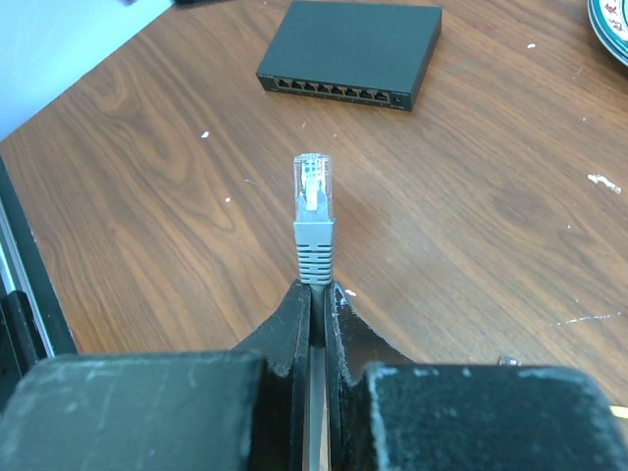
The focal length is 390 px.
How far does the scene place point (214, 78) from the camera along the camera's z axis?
430mm

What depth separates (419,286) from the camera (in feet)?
0.959

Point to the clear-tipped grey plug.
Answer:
[313, 211]

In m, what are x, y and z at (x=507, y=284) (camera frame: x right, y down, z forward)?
(0.134, 0.031, 0.276)

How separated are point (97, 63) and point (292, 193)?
0.376 meters

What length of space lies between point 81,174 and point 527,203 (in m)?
0.453

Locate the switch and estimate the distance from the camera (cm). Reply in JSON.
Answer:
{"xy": [353, 44], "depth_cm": 36.0}

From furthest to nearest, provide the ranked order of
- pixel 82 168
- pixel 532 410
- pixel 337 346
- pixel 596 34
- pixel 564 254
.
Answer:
1. pixel 82 168
2. pixel 596 34
3. pixel 564 254
4. pixel 337 346
5. pixel 532 410

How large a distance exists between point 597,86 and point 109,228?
0.464 m

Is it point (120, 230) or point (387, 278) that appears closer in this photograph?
point (387, 278)

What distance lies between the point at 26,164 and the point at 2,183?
1.47 inches

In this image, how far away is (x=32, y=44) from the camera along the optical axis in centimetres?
47.2

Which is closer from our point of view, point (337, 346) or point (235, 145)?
point (337, 346)

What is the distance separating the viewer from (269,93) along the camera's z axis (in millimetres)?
401

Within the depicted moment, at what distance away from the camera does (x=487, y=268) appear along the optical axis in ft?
0.931

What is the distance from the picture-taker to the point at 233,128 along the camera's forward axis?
0.397 m

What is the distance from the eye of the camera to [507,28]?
1.160ft

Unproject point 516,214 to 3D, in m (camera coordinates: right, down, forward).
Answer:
(0.148, -0.021, 0.292)

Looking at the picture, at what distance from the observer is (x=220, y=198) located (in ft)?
1.214
